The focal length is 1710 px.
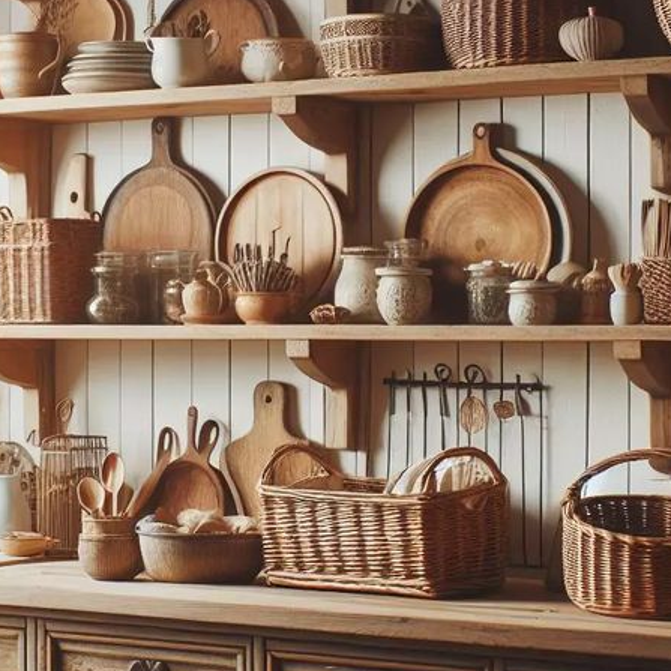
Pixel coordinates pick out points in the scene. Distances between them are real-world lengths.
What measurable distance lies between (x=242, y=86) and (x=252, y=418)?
0.77 m

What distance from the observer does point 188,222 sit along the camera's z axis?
396 cm

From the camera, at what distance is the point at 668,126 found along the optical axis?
11.0 feet

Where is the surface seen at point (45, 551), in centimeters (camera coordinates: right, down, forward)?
(-65, 49, 386)

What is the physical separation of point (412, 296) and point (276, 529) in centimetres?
54

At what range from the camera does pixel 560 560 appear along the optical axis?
10.8 feet

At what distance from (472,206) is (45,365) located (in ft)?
3.79

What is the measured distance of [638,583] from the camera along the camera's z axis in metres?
3.02

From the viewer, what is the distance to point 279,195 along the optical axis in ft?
12.6

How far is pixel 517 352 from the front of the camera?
361cm

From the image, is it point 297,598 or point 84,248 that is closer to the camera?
point 297,598

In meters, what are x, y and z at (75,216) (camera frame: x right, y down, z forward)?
(-0.63, -0.29, 4.10)

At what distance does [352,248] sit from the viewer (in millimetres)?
3664

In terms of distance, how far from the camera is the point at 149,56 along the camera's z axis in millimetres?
3822

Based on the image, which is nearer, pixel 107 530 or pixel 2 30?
pixel 107 530

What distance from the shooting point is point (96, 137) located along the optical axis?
409 centimetres

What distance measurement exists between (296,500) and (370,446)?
1.40 ft

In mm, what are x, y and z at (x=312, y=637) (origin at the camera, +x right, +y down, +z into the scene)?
(-41, 551, 3152)

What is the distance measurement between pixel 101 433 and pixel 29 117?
77cm

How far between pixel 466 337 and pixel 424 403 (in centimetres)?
36
